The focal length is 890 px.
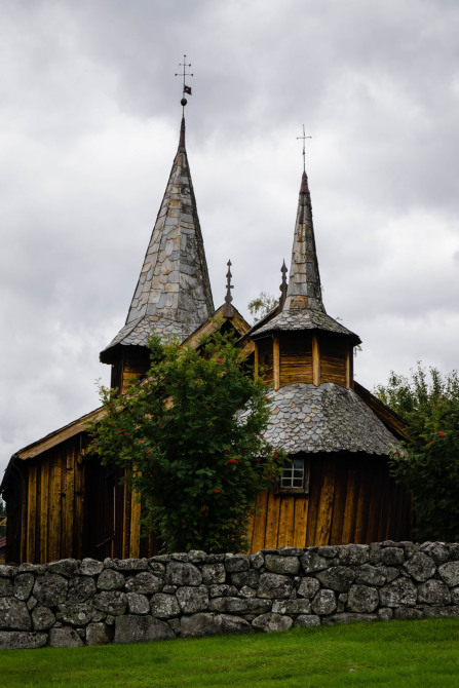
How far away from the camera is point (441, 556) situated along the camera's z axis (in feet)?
43.7

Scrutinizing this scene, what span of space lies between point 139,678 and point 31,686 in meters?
1.26

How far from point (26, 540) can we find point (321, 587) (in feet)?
39.4

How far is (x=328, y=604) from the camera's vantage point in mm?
13164

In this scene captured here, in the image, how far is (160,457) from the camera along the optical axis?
15.3 metres

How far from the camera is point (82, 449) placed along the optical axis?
76.6ft

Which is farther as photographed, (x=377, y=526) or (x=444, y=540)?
(x=377, y=526)

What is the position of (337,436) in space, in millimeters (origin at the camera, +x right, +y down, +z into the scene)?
(2415, 2082, 19953)

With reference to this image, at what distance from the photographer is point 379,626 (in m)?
12.7

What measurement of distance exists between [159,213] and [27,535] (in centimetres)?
1238

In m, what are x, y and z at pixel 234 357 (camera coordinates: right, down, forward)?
(0.10, 0.26, 16.81)

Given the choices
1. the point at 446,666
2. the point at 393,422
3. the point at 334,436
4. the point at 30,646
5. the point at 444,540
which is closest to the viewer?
the point at 446,666

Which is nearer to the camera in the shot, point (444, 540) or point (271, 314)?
point (444, 540)

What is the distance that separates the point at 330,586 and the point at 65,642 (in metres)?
3.92

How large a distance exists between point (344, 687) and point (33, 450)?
14.6 metres

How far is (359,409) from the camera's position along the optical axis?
70.9 ft

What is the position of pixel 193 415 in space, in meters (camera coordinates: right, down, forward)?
(-0.63, 1.25, 15.62)

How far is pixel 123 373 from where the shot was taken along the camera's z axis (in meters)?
26.2

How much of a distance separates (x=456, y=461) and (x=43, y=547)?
39.7 ft

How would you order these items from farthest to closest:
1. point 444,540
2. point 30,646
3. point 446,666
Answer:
1. point 444,540
2. point 30,646
3. point 446,666

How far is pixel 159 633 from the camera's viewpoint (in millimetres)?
12875

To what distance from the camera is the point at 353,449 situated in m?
19.7
